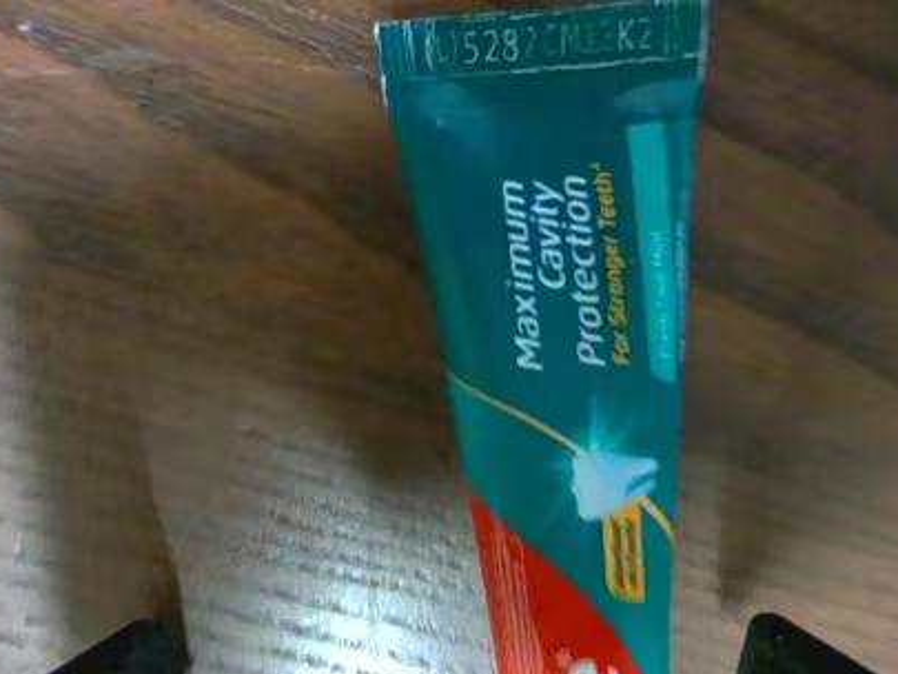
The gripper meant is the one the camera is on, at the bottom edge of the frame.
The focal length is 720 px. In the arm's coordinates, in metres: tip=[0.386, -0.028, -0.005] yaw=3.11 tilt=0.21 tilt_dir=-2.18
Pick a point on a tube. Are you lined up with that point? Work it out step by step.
Tube: pixel (542, 98)
Where the gripper would land: (430, 628)
Error right in the image ≈ 0.010 m
Error up in the image ≈ 0.068 m
Image right, in the arm's axes = (cos(yaw), sin(yaw)) = (cos(3.11), sin(3.11)) = (-1.000, 0.032)
Image up, in the arm's axes = (-sin(yaw), cos(yaw)) = (-0.032, -1.000)
Move = error right × image right + error up × image up = 0.010 × (-1.000, 0.032) + 0.068 × (-0.032, -1.000) = (-0.012, -0.068) m
New position = tip + move = (0.386, -0.028) + (-0.012, -0.068) = (0.374, -0.096) m
Length of the move = √((-0.012)² + (-0.068)²) = 0.069 m
Lined up (within 0.02 m)? 0.069 ≥ 0.02, so no
